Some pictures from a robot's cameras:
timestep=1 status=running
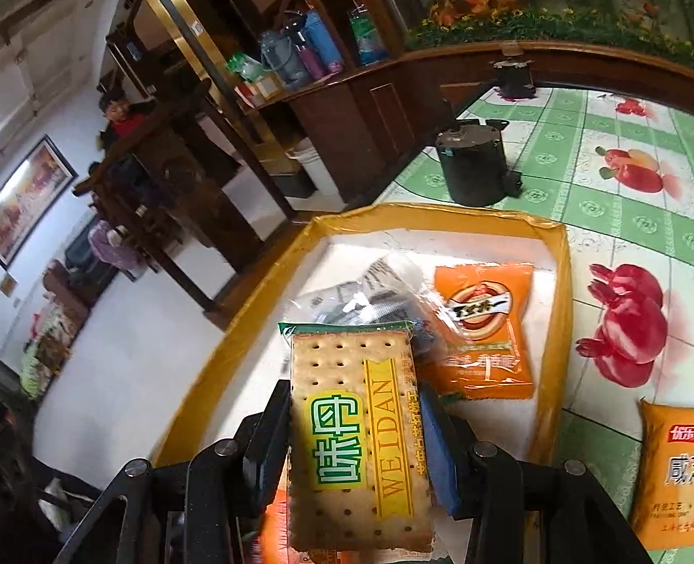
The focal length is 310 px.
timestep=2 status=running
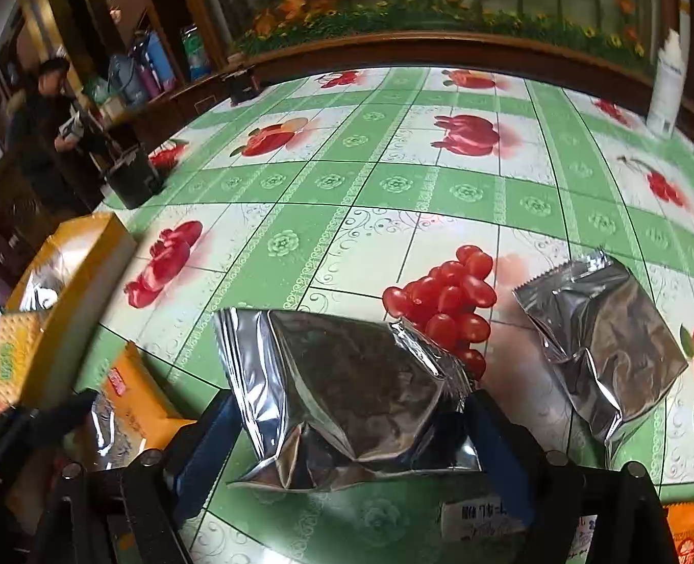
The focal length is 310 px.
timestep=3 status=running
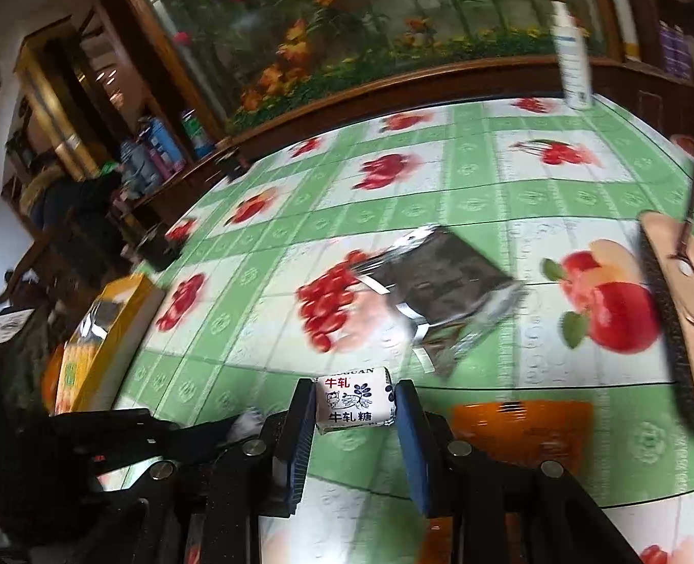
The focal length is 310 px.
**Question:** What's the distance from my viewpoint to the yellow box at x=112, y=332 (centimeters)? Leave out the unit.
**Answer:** 27.7

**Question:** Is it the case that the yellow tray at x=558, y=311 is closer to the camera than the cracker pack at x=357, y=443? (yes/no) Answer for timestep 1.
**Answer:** no

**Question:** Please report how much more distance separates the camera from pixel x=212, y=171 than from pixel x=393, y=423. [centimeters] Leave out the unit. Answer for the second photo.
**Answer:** 21.2

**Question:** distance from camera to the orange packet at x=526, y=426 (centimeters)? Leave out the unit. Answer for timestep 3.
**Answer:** 10.6

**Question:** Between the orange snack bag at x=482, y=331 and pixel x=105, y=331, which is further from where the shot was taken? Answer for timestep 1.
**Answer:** pixel x=105, y=331

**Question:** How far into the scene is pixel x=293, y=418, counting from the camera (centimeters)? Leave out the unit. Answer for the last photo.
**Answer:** 9.1

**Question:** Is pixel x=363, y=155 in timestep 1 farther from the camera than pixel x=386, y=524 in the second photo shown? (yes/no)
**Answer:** yes

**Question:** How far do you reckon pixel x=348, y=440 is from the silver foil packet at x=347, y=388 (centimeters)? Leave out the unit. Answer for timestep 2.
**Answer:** 1.6

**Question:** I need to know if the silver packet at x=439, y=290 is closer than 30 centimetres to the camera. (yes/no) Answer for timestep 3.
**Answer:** yes

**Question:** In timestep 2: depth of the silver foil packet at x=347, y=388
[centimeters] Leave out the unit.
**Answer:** 9.1

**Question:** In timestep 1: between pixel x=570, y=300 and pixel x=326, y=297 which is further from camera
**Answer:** pixel x=326, y=297

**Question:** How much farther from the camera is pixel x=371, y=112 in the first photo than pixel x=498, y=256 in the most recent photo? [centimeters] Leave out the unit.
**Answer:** 105.9

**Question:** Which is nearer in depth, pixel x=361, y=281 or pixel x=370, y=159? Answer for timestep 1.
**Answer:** pixel x=361, y=281

